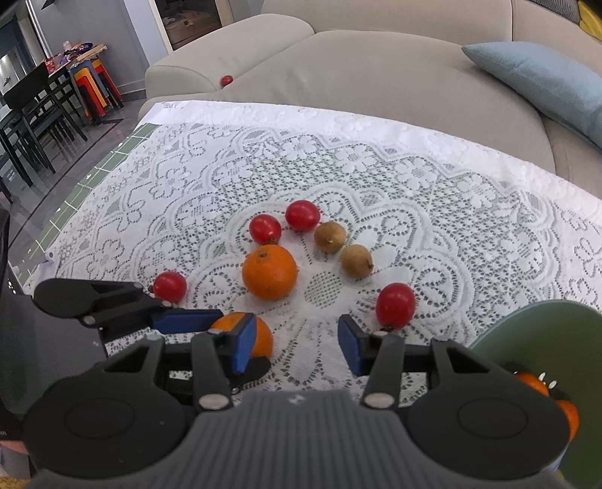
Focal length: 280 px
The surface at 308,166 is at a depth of 33 centimetres.
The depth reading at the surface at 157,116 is 53 centimetres.
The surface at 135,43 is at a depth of 142 centimetres.
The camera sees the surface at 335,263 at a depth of 25 centimetres.
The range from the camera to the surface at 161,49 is 160 centimetres.
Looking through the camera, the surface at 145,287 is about 27 centimetres away.
